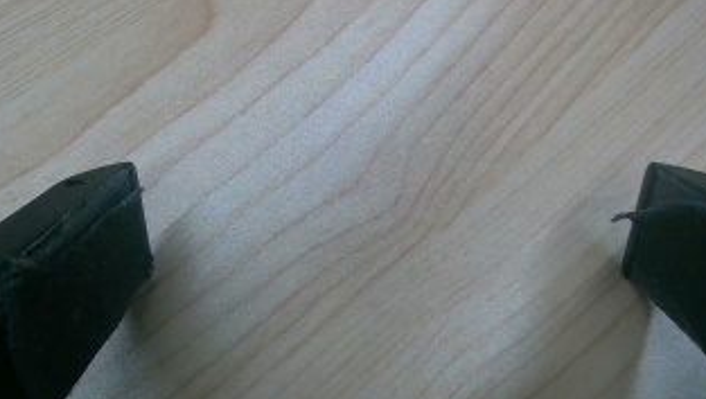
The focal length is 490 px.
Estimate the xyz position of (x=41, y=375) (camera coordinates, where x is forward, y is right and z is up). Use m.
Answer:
(0.061, -0.039, -0.022)

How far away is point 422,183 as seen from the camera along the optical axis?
0.105 m

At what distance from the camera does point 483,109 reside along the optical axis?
0.367 ft

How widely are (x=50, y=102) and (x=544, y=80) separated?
11.5 cm

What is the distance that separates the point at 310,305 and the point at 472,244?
0.035 metres

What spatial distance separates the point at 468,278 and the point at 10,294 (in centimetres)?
7.5

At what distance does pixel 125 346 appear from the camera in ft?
0.301

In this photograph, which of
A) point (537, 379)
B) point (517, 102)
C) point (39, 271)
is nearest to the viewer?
point (39, 271)

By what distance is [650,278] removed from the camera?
8.2 cm

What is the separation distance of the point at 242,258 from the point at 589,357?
6.9 cm

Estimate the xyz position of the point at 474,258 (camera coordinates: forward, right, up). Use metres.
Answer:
(0.099, 0.025, -0.012)

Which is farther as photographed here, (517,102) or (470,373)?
(517,102)

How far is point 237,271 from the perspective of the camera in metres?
0.097

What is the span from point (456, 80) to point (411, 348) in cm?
6.2

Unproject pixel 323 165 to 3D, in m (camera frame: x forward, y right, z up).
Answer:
(0.106, -0.006, 0.007)

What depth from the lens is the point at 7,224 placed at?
65 mm

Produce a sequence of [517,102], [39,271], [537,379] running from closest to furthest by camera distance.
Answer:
[39,271]
[537,379]
[517,102]

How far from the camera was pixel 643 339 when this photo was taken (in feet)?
0.308

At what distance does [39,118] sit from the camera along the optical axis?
4.30 inches

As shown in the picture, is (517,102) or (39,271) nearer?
(39,271)

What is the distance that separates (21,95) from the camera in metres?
0.111

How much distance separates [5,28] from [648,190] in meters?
0.146

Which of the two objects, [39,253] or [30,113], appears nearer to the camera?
[39,253]
